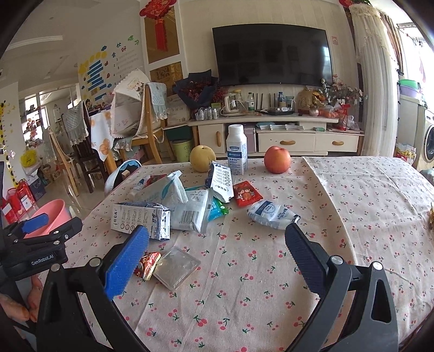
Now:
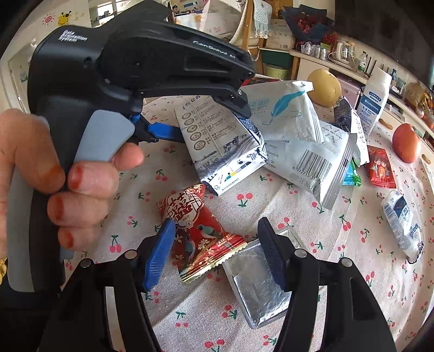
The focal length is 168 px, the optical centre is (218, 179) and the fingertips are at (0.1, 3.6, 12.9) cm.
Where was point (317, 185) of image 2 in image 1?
[193, 225]
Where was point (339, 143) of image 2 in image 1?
[202, 198]
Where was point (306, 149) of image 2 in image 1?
[183, 210]
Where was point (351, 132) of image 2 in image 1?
[211, 187]
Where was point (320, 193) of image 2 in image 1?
[197, 228]
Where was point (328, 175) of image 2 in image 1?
[198, 218]
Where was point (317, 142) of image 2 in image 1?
[187, 203]
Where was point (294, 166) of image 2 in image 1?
[179, 221]
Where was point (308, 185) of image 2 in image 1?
[189, 227]
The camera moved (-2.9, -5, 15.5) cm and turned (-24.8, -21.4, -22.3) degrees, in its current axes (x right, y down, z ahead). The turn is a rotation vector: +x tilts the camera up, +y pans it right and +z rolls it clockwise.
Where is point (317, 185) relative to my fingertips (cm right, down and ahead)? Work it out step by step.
Match in image 1: (193, 225)
Lens distortion: too large to triangulate
Depth ≈ 13.2 cm
Right of the camera ≈ 8.9 cm
Down from the camera ≈ 0.5 cm
From the fingertips = (right, down, depth) - fingertips = (8.9, 0.5, 13.2) - (0.1, 3.6, 12.9) = (8.8, -3.1, 0.3) cm
Between the fingers? no
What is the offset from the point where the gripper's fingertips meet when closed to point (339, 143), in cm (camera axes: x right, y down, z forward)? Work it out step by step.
Match in image 1: (202, 198)
Lens distortion: too large to triangulate
Depth ≈ 13.9 cm
Right of the camera ≈ 12.8 cm
Down from the camera ≈ -3.8 cm
From the fingertips = (right, down, depth) - fingertips = (12.8, -3.8, 13.9) - (0.1, 3.6, 12.9) = (12.7, -7.4, 1.0) cm
Between the fingers? no
